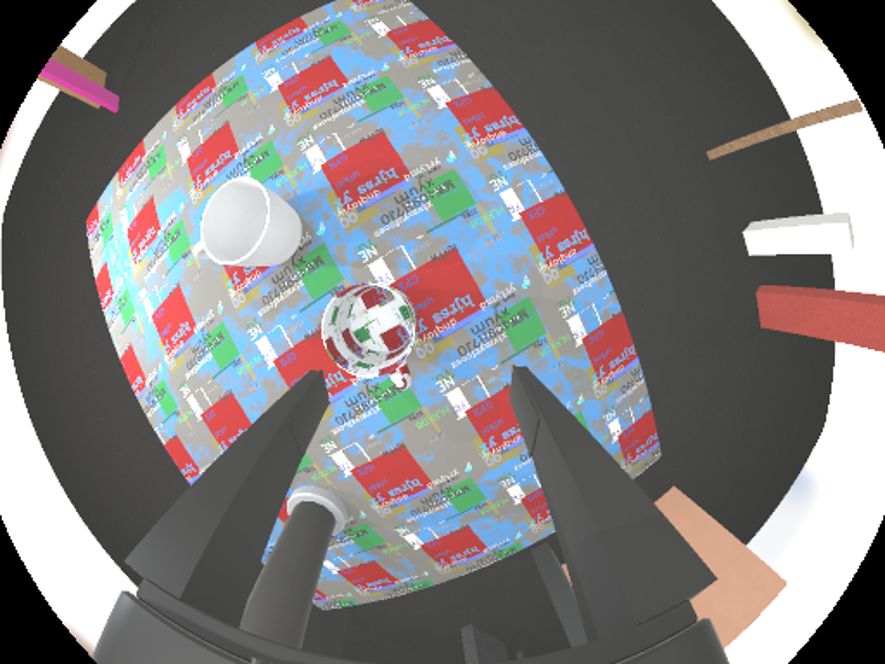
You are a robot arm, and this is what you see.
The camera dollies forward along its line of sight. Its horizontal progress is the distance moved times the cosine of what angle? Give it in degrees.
81
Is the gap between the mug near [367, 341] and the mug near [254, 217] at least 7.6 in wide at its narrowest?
No
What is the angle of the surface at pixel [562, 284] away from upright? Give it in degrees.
90
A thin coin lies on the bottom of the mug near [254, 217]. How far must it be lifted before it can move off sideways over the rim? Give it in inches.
3.5
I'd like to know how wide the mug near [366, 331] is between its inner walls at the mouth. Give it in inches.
3.0
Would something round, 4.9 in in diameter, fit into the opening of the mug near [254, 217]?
No
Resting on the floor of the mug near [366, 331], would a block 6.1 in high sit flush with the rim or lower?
No
